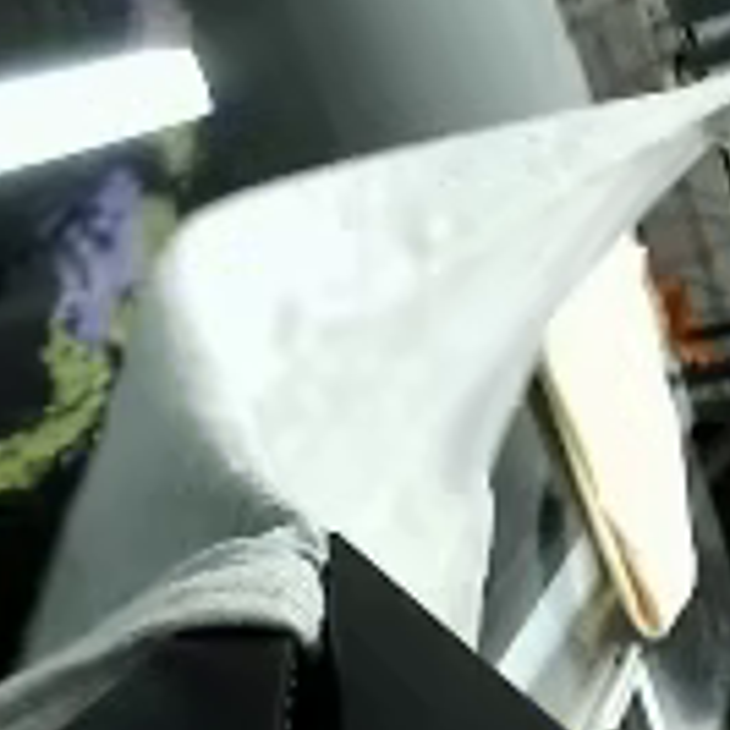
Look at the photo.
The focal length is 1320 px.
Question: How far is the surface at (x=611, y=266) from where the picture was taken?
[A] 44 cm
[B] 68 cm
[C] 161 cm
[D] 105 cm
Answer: D

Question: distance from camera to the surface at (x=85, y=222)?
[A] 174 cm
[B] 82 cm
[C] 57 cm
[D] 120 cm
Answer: C

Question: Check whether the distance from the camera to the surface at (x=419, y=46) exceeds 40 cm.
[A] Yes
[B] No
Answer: A

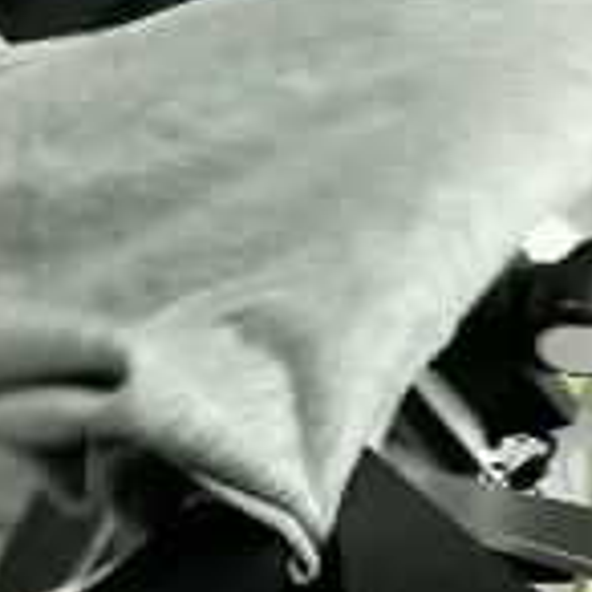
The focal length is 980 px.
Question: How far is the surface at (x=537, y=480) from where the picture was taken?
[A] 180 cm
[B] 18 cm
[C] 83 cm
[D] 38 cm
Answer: C

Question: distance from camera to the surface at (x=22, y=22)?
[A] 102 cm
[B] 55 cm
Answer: B

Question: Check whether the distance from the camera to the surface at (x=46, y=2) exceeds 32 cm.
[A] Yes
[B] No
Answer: A

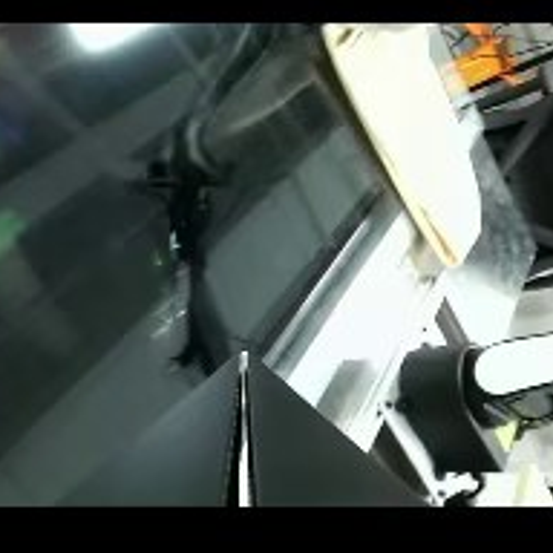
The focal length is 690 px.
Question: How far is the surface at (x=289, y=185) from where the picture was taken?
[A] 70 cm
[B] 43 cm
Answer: A

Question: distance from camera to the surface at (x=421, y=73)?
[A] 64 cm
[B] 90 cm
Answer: B

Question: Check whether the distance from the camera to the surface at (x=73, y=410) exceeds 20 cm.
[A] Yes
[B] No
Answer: A

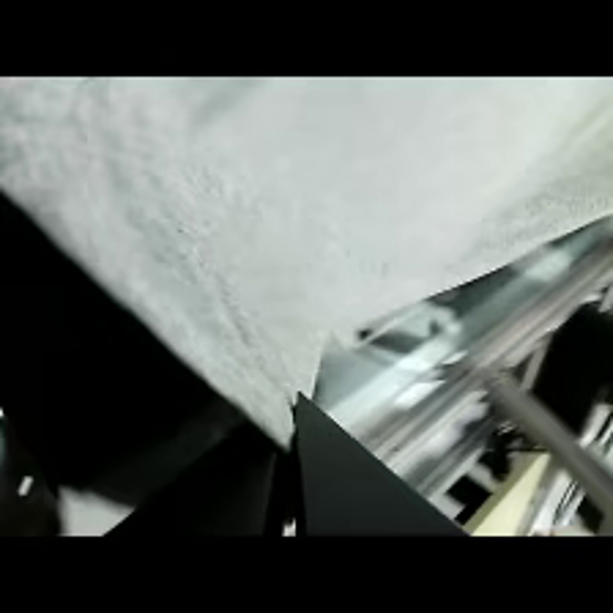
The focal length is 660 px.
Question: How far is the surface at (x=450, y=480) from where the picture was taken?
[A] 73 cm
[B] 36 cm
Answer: A

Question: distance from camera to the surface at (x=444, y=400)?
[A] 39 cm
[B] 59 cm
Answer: B

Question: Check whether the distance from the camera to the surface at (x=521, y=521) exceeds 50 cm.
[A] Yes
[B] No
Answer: A

